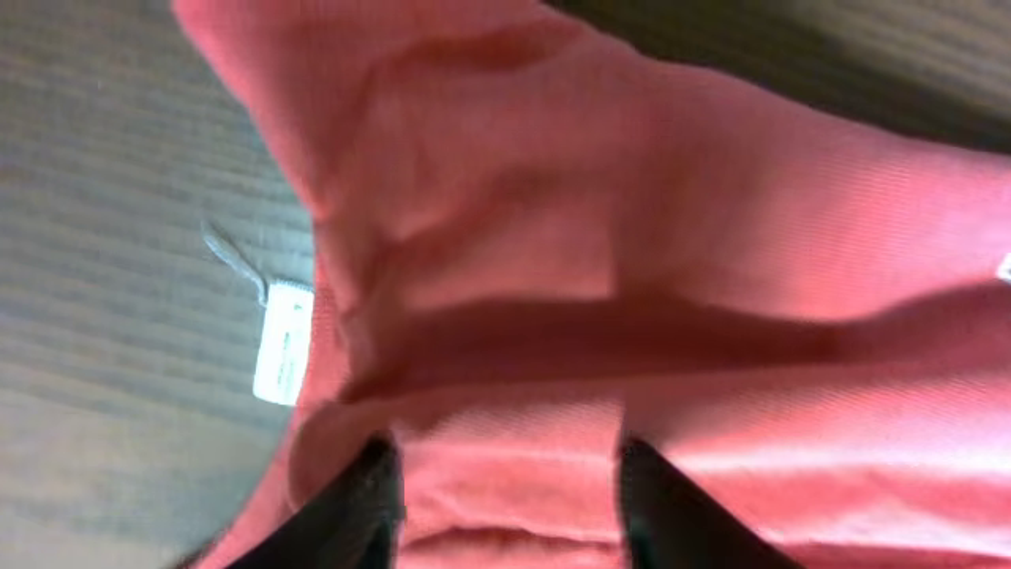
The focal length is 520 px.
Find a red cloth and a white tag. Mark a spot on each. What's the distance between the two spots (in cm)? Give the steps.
Red cloth: at (637, 252), depth ≈ 10.2 cm
White tag: at (281, 357), depth ≈ 12.1 cm
Offset in the image plane ≈ 8.3 cm
Depth offset = 12.1 - 10.2 = 1.9 cm
Total distance = √(offset in the image plane² + depth offset²) = √(8.3² + 1.9²) = 8.5 cm
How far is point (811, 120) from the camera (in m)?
0.096
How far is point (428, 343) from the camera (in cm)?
10.6
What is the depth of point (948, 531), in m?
0.122
